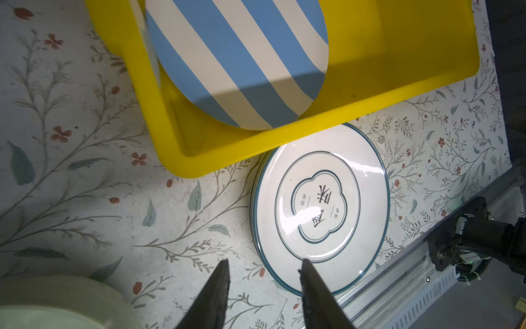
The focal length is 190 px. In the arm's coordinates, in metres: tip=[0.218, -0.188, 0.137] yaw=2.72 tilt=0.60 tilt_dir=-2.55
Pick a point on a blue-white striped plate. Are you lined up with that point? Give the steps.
Blue-white striped plate: pixel (243, 53)
Going straight down, the gripper lands at: (223, 215)
Error right in the picture ≈ 0.017 m
Error up in the picture ≈ 0.168 m
Picture right, in the arm's axes = (cos(yaw), sin(yaw)) = (cos(2.72), sin(2.72)) = (-0.912, 0.409)
Picture up, in the arm's axes = (-sin(yaw), cos(yaw)) = (-0.409, -0.912)
Move = error right · picture right + error up · picture up = 0.017 · (-0.912, 0.409) + 0.168 · (-0.409, -0.912) = (-0.084, -0.146) m
Target = tip + move = (0.218, -0.188) + (-0.084, -0.146) = (0.134, -0.334) m
Distance to move = √((-0.084)² + (-0.146)²) = 0.168 m
Lined up (within 0.02 m)? 0.168 ≥ 0.02, so no
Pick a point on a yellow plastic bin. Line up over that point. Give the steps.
Yellow plastic bin: pixel (402, 46)
Going straight down, the gripper lands at: (223, 215)
Error right in the picture ≈ 0.262 m
Error up in the picture ≈ 0.225 m
Picture right, in the arm's axes = (cos(yaw), sin(yaw)) = (cos(2.72), sin(2.72)) = (-0.912, 0.409)
Picture up, in the arm's axes = (-sin(yaw), cos(yaw)) = (-0.409, -0.912)
Move = error right · picture right + error up · picture up = 0.262 · (-0.912, 0.409) + 0.225 · (-0.409, -0.912) = (-0.331, -0.098) m
Target = tip + move = (0.218, -0.188) + (-0.331, -0.098) = (-0.113, -0.286) m
Distance to move = √((-0.331)² + (-0.098)²) = 0.345 m
Lined up already (within 0.02 m)? 0.345 ≥ 0.02, so no
